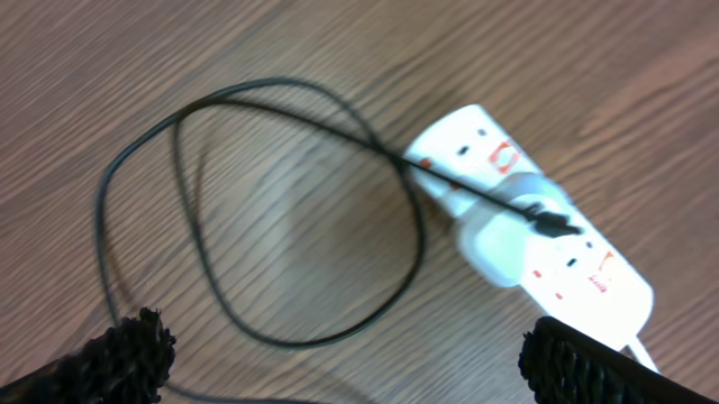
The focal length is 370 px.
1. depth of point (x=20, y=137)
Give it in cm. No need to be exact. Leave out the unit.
26
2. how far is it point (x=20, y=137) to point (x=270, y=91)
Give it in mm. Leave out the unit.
181
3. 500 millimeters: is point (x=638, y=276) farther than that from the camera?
No.
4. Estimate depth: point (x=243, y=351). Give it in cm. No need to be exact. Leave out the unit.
27
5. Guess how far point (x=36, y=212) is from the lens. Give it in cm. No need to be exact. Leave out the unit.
26
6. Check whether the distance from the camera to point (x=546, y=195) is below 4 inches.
No.
